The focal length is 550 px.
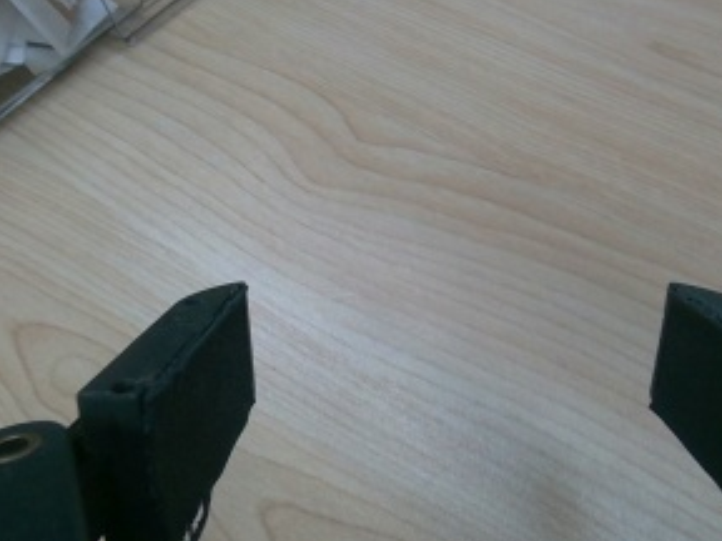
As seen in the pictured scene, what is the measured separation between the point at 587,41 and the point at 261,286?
0.167 metres

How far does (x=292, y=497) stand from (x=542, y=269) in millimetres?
99

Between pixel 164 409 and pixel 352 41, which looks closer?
pixel 164 409

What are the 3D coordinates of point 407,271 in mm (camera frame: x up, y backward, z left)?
(0, -172, -15)

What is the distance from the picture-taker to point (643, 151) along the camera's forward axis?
188mm

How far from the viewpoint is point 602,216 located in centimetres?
17.5

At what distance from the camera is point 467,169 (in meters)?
0.191

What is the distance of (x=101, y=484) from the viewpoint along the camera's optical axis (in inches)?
2.61

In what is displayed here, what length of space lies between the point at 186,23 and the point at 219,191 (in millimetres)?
101

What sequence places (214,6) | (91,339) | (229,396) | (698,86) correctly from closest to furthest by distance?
(229,396)
(91,339)
(698,86)
(214,6)

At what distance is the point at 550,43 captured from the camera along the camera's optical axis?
0.221 metres

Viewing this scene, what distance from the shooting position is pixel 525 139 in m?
0.196

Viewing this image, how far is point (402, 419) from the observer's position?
14.9cm

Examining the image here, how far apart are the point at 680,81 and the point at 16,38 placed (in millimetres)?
254

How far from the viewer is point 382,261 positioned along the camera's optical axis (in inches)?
6.90

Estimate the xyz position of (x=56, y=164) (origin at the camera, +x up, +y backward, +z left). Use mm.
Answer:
(40, -212, 112)

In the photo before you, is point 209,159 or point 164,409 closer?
point 164,409

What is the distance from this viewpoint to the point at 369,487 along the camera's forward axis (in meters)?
0.141

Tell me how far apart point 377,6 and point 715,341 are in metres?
0.215

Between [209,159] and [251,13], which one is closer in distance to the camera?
[209,159]

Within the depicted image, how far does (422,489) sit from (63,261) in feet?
0.452

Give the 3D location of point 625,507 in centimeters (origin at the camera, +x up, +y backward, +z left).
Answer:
(-6.0, -13.2, -6.7)

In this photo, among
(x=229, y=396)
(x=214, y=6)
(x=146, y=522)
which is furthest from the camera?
(x=214, y=6)
